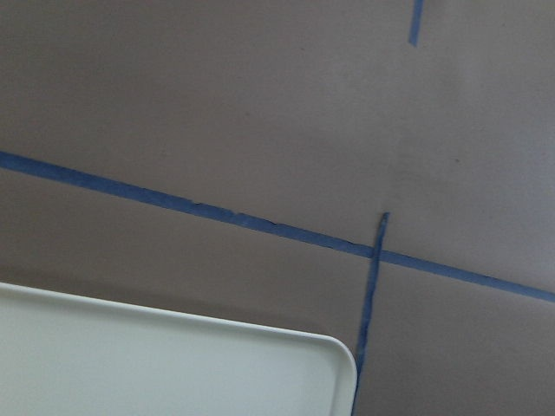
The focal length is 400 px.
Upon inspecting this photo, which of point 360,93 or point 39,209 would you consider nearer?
point 39,209

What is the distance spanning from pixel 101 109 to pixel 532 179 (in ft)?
1.46

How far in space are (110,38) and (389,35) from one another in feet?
0.83

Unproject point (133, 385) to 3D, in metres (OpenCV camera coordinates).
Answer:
(-0.094, 0.114, 0.263)

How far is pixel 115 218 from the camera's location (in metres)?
0.27

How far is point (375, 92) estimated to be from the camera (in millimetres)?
372

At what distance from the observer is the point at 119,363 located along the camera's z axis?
26.1 centimetres

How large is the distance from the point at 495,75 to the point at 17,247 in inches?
18.78

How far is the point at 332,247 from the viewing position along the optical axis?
13.26 inches

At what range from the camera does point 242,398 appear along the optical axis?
0.29 m

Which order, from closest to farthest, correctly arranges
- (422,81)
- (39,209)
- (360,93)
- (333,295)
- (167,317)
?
1. (39,209)
2. (167,317)
3. (333,295)
4. (360,93)
5. (422,81)

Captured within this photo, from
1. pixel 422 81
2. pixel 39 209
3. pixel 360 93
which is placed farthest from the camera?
pixel 422 81

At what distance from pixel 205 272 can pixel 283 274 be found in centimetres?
6.2

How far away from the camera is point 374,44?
377mm

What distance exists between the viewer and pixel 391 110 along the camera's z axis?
1.239 feet

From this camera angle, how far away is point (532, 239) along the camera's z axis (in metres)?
0.44

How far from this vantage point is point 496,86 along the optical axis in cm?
44.3

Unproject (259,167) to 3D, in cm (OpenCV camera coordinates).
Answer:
(-1.4, -3.4, 31.7)

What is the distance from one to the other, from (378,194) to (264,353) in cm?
16.8

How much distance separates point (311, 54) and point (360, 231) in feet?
0.52

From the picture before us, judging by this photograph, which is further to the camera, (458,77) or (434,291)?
(458,77)

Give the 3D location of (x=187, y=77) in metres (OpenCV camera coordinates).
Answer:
(-0.067, -0.099, 0.300)
